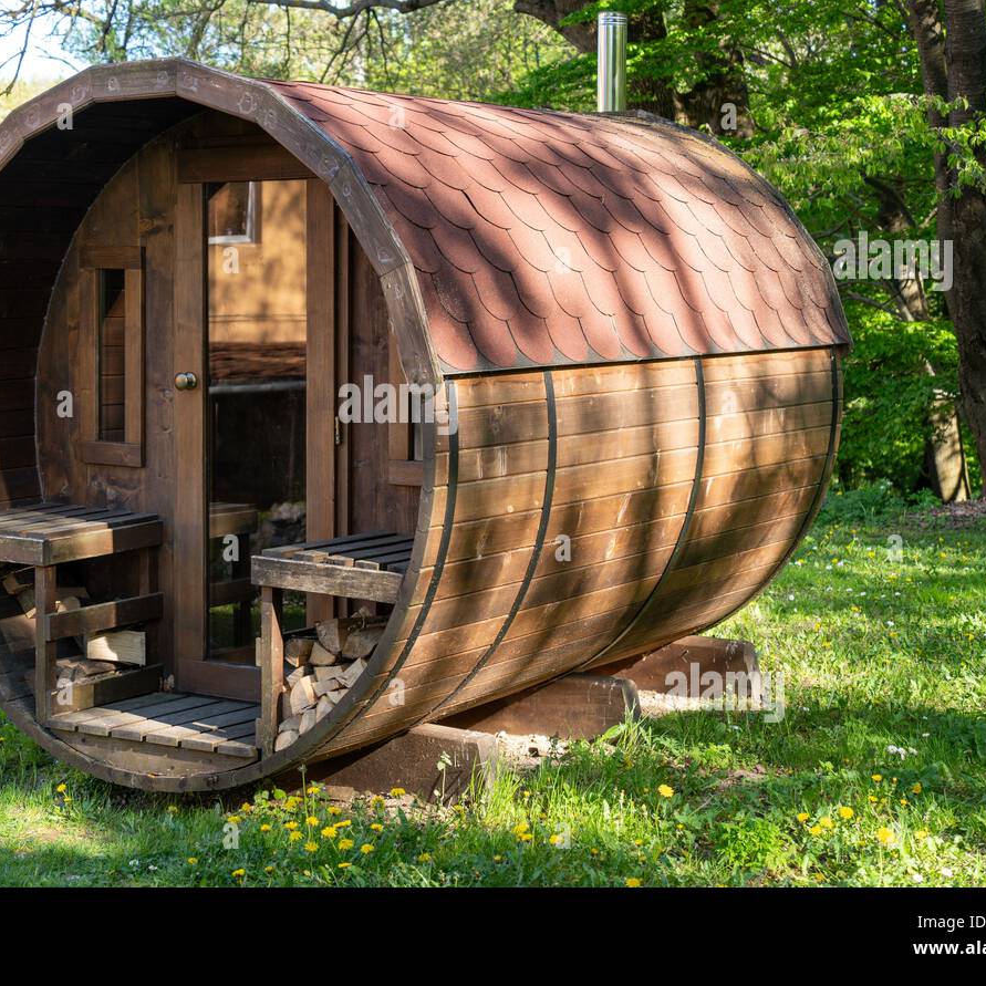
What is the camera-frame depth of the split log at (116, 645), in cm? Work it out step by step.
Edges: (85, 648), (146, 648)
Actual size parallel to the image plane ~ 28.4 cm
Apparent size = 146 - 85 = 61 px
Focal length ~ 1480 px
Depth = focal length * actual size / apparent size = 1480 * 28.4 / 61 = 689.0 cm
